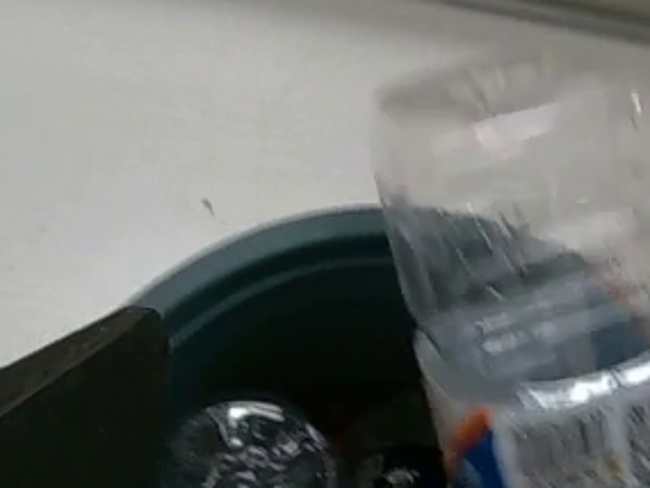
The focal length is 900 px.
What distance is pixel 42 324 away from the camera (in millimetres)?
486

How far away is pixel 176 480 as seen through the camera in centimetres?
26.9

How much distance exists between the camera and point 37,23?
55.0 centimetres

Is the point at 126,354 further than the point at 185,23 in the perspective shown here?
No

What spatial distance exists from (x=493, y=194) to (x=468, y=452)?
0.204 ft

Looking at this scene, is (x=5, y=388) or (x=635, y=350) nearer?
(x=5, y=388)

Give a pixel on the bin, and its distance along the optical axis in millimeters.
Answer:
(263, 272), 261 millimeters

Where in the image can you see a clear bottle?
[553, 429]

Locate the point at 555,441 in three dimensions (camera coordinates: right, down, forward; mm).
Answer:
(54, 46, 204)

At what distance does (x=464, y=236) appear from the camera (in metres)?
0.210

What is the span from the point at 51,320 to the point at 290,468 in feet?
0.822

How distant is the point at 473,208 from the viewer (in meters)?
0.211

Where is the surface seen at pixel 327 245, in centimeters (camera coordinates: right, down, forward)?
(0.1, 0.0, 26.3)

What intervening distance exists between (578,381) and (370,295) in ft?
0.289

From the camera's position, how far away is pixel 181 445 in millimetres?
273

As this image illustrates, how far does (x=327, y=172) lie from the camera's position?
0.531 meters

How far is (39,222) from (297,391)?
0.250 meters

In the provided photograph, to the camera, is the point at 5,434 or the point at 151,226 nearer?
the point at 5,434

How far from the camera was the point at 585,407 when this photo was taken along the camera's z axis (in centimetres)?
20.2
